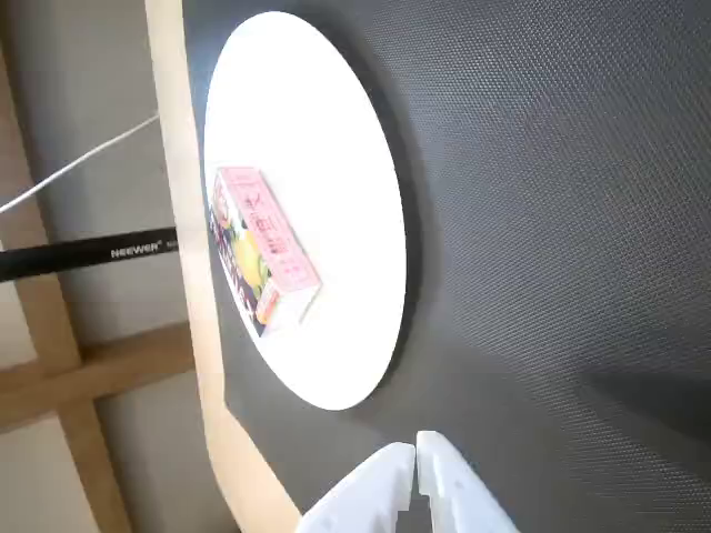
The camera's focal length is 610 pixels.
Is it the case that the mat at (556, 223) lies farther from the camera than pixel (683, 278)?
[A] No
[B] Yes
B
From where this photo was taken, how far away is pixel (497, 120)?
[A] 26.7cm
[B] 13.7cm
B
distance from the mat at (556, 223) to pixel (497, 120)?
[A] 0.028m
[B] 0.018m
A
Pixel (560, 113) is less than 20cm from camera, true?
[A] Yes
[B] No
A
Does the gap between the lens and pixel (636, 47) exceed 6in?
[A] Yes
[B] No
B
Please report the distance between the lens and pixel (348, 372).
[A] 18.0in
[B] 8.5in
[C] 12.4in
B
